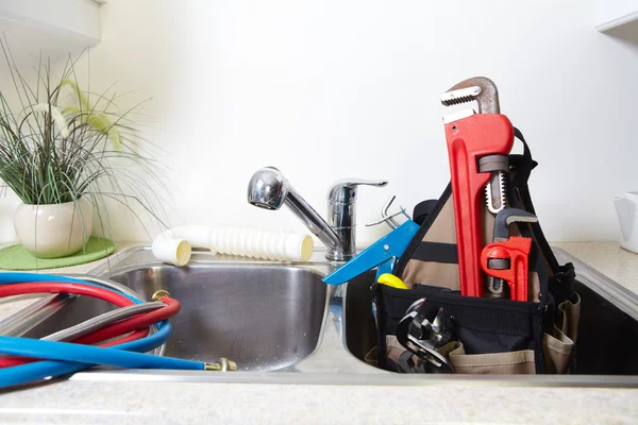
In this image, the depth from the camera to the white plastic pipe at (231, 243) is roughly 54.6 in.
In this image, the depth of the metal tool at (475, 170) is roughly 40.7 in.
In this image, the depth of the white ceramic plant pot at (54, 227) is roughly 52.4 in.
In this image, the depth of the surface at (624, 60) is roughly 55.8 in.
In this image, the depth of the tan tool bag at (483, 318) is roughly 38.8 in.
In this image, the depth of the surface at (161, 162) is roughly 60.3 in.
